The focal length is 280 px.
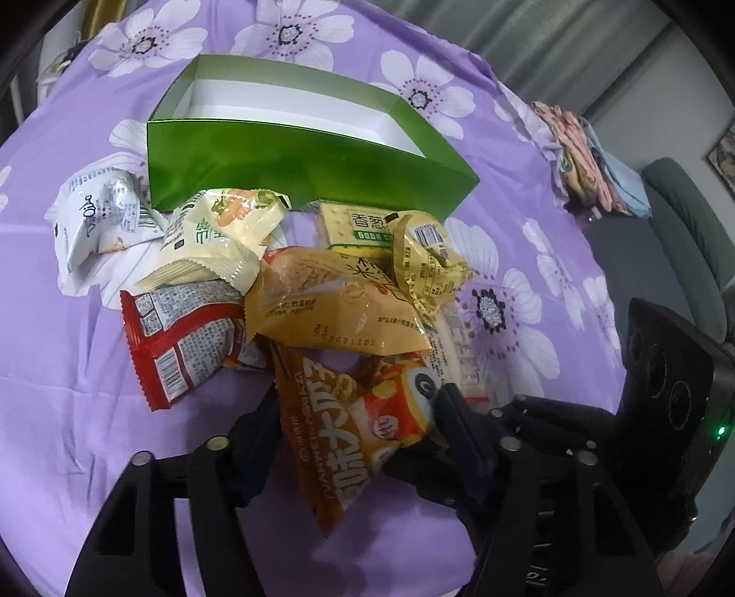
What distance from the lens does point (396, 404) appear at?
10.4 cm

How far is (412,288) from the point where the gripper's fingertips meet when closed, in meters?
0.061

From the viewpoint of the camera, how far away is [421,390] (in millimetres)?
111

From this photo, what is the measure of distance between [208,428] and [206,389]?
0.061 ft

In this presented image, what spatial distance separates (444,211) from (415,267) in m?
0.142

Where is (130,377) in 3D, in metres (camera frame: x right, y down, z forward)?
(-0.112, 0.030, 0.098)

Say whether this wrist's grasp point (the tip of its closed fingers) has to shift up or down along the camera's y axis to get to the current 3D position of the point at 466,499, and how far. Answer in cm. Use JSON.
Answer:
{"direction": "down", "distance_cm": 3.7}

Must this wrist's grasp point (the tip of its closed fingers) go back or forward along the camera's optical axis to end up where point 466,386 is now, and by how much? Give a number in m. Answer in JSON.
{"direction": "forward", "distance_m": 0.043}

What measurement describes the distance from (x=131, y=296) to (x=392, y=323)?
0.437 ft

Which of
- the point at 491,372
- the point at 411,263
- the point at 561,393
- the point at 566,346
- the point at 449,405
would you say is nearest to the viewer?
the point at 449,405

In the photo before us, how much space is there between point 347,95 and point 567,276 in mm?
520

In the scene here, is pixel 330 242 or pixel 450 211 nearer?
pixel 330 242

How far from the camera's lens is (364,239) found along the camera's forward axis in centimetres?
19.6

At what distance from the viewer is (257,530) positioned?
0.301 feet

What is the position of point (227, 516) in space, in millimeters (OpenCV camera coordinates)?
(-31, 46, 46)

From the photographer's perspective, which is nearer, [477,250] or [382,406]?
[382,406]

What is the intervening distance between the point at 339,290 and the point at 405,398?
5.4 centimetres

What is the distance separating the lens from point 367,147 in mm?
165

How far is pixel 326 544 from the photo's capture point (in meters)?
0.100

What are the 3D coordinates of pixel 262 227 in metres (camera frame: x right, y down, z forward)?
(-0.061, -0.052, 0.155)

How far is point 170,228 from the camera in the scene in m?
0.123

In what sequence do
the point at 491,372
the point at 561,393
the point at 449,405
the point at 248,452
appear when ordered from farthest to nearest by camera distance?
1. the point at 561,393
2. the point at 491,372
3. the point at 449,405
4. the point at 248,452

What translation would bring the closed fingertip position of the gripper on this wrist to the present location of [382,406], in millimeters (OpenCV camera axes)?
(7, 1, -27)

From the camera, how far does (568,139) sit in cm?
52.1

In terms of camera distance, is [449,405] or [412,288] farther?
[412,288]

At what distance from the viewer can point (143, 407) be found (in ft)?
0.313

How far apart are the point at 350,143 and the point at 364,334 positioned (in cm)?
12.2
